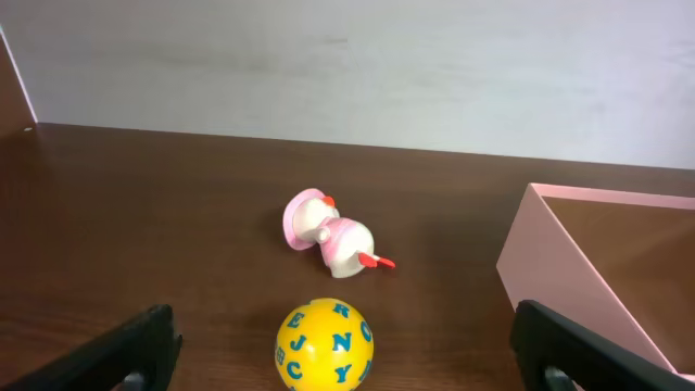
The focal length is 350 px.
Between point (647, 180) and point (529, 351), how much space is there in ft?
2.23

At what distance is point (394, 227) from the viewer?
42.1 centimetres

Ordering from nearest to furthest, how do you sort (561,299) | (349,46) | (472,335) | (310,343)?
(310,343) < (561,299) < (472,335) < (349,46)

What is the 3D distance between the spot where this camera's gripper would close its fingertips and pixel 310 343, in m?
0.14

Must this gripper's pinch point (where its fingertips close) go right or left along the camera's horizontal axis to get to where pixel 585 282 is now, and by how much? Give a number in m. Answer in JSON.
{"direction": "right", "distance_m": 0.160}

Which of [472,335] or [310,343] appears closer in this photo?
[310,343]

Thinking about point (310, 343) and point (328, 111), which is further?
point (328, 111)

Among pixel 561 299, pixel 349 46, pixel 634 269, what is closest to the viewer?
pixel 561 299

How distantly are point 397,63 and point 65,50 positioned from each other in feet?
1.71

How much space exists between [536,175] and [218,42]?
1.793 ft

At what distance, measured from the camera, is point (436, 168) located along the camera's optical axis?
56.2 centimetres

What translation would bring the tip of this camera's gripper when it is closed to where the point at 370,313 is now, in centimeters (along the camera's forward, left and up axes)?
(21.5, -2.0, -6.9)

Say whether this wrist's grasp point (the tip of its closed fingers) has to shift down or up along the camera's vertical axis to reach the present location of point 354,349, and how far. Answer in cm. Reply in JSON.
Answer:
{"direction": "down", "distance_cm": 6.5}

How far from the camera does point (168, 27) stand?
53.1cm

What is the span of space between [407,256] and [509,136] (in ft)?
1.18

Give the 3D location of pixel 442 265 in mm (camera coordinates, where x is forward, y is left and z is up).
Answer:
(370, -98, -73)

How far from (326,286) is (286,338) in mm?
105

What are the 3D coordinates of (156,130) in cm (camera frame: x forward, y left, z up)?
(61.2, 33.5, 11.5)

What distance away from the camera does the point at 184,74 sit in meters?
0.56

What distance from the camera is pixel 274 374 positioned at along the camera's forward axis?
0.840ft

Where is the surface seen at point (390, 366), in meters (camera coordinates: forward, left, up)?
(0.268, -0.032, -0.130)

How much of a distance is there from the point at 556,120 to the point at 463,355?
0.48m

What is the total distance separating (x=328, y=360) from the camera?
22.1 centimetres

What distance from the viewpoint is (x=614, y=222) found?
33.1 cm

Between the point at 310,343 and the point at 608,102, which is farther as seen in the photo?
the point at 608,102

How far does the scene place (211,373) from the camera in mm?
253

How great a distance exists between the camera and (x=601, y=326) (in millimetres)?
216
